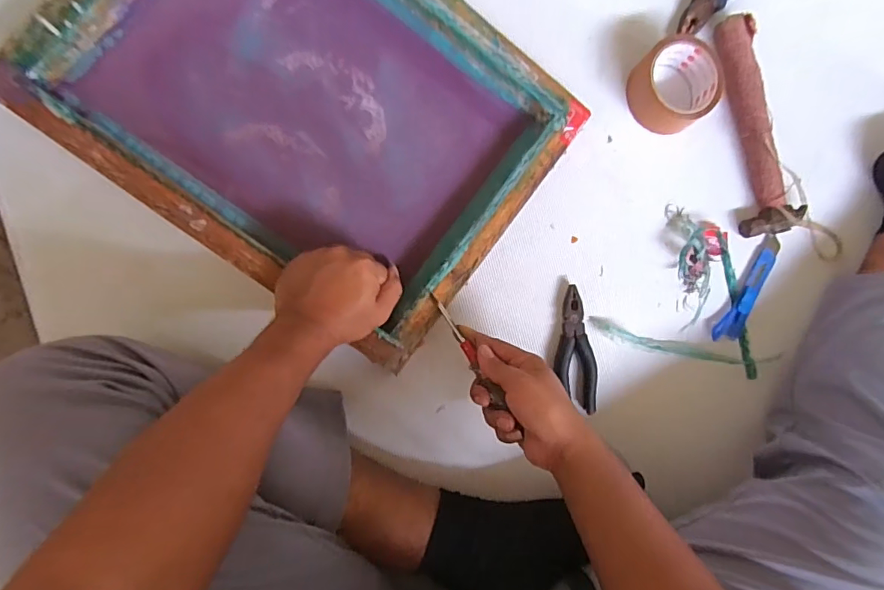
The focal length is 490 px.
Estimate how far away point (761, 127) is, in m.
0.591
